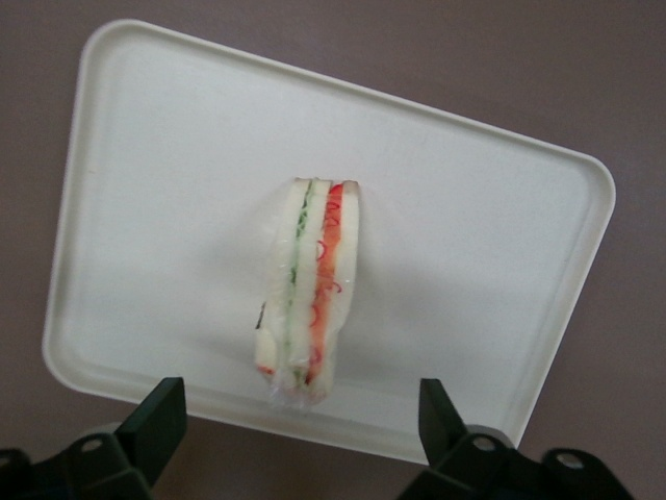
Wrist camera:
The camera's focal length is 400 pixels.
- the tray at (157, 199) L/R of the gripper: left
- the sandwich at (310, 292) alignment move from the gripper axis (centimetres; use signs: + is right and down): -0.2, -2.0
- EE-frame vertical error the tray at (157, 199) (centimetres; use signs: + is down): -7.1
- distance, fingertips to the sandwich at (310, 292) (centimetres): 7.3
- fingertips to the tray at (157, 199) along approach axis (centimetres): 13.8
